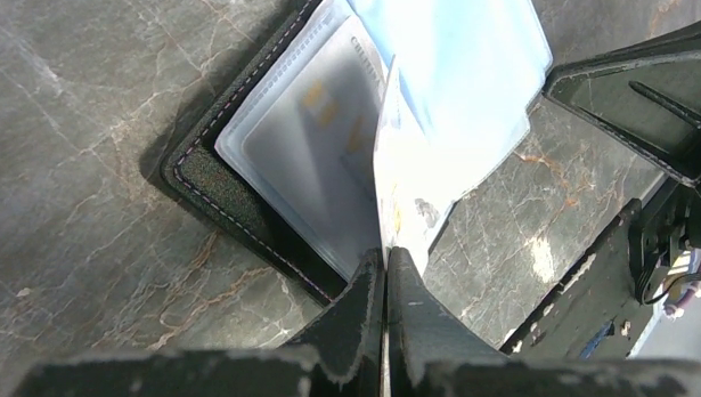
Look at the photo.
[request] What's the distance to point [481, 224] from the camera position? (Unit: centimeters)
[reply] The camera is 21.8cm from point [481, 224].
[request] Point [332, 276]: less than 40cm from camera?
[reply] Yes.
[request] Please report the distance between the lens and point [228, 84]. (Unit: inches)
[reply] It's 5.3in away.
